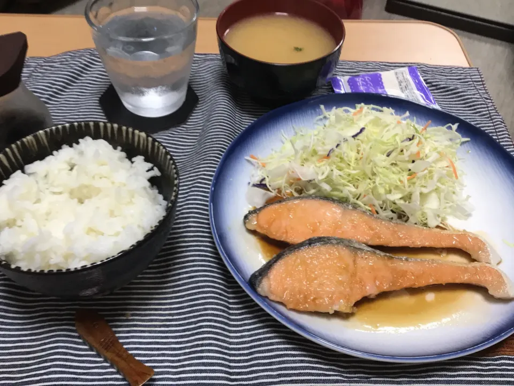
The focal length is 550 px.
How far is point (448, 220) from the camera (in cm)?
37.6
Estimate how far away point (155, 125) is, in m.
0.433
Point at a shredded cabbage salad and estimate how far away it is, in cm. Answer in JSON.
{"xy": [371, 165], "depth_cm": 39.5}
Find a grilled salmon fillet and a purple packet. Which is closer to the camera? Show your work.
Grilled salmon fillet: at (355, 226), depth ≈ 35.2 cm
Purple packet: at (387, 84), depth ≈ 47.4 cm
Compare the depths: 35.2 < 47.4
Closer to the camera: grilled salmon fillet
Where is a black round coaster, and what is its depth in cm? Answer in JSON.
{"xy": [142, 121], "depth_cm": 43.3}
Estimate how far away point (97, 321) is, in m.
0.318
